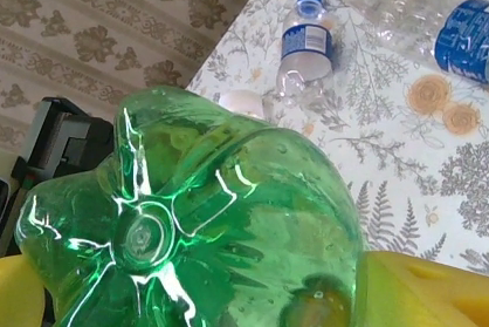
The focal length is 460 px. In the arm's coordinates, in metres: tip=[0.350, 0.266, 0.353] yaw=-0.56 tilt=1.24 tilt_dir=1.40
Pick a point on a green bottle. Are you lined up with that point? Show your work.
Green bottle: pixel (198, 259)
Going straight down, the gripper lands at: (201, 275)
Offset right in the picture ≈ 0.010 m
Offset up in the picture ≈ -0.002 m
Picture right, in the arm's axes = (cos(yaw), sin(yaw)) = (cos(-0.56), sin(-0.56)) = (0.847, -0.531)
Picture up, in the arm's axes = (-sin(yaw), cos(yaw)) = (0.531, 0.847)
Move = offset right × picture right + offset up × picture up = 0.010 × (0.847, -0.531) + (-0.002) × (0.531, 0.847) = (0.007, -0.007) m
New position = tip + move = (0.350, 0.266) + (0.007, -0.007) = (0.357, 0.259) m
Length of the move = √(0.007² + (-0.007)²) = 0.010 m
Lined up (within 0.02 m)? 0.010 < 0.02, so yes
